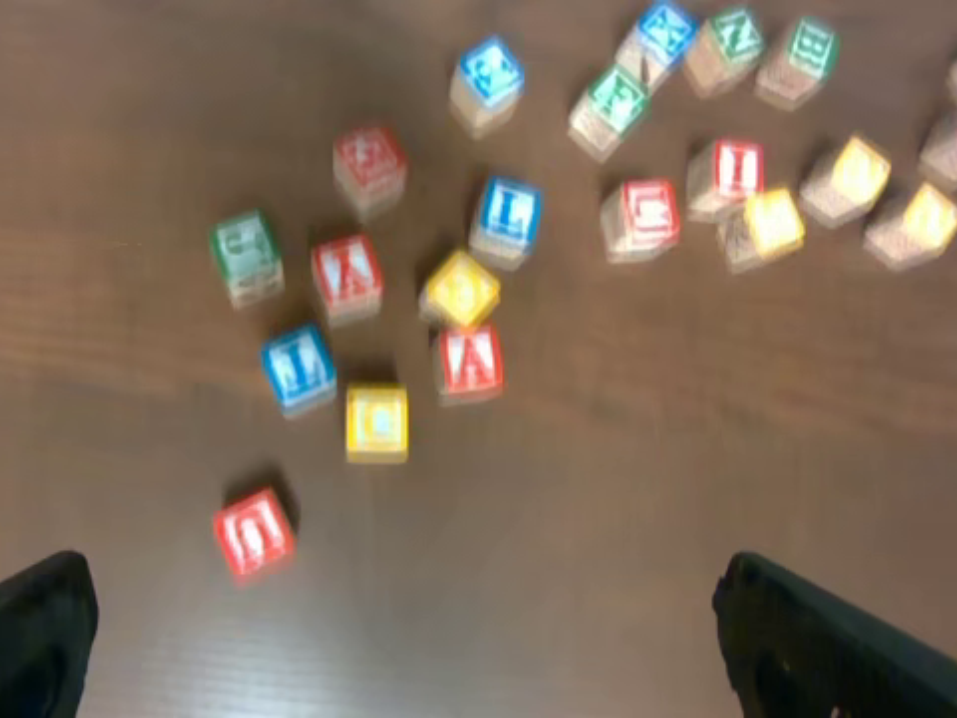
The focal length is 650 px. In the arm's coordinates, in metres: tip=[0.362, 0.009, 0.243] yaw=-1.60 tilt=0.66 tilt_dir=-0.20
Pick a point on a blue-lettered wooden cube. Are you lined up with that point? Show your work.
Blue-lettered wooden cube: at (298, 361)
Spot straight below the gripper: (334, 516)
Error right in the image: about -0.021 m
Error up in the image: about 0.076 m
Image right, in the arm's axes = (cos(yaw), sin(yaw)) = (cos(-1.60), sin(-1.60)) = (-0.029, -1.000)
Image up, in the arm's axes = (-sin(yaw), cos(yaw)) = (1.000, -0.029)
Move = error right * image right + error up * image up = -0.021 * (-0.029, -1.000) + 0.076 * (1.000, -0.029) = (0.077, 0.019) m
Target = tip + move = (0.362, 0.009) + (0.077, 0.019) = (0.439, 0.028) m
Distance to move = sqrt(0.077^2 + 0.019^2) = 0.079 m
Lined up (within 0.02 m)? 0.079 >= 0.02, so no
